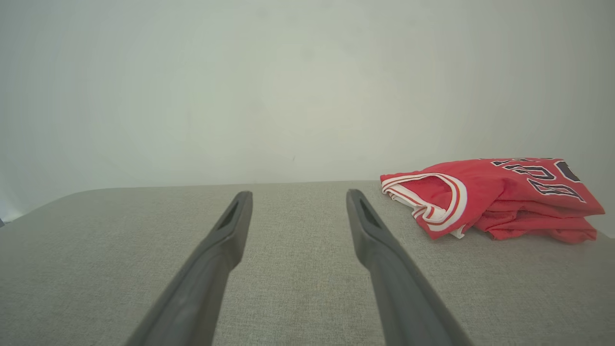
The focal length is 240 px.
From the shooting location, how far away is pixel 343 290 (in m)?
0.235

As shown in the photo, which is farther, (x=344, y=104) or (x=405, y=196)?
(x=344, y=104)

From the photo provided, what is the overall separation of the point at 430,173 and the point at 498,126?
0.372 m

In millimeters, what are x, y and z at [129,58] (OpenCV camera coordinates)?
(-456, -336, 587)

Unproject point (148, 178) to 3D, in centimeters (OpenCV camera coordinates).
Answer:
(-49.0, -3.9, 72.0)

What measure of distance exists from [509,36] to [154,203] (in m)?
0.807

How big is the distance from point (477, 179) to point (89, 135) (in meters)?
0.954

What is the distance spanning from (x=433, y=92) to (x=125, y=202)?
703 millimetres

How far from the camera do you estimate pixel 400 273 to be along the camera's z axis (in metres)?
0.069

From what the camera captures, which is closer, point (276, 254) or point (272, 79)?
point (276, 254)

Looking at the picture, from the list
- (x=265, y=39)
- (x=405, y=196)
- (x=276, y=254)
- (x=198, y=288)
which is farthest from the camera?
(x=265, y=39)

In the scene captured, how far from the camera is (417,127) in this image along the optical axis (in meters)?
0.585

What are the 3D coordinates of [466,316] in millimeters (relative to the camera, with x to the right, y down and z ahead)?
(141, 112, 204)

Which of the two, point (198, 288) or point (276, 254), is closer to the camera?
point (198, 288)

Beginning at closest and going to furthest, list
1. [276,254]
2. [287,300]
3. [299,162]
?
1. [287,300]
2. [276,254]
3. [299,162]

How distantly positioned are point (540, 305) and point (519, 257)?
64 mm

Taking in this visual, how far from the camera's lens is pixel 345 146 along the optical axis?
0.622 meters

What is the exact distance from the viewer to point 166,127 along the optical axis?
0.649 m

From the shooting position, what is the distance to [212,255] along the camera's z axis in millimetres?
75

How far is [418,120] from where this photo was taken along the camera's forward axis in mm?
579

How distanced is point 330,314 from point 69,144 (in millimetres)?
930

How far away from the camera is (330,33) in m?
0.523

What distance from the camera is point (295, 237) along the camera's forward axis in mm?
310
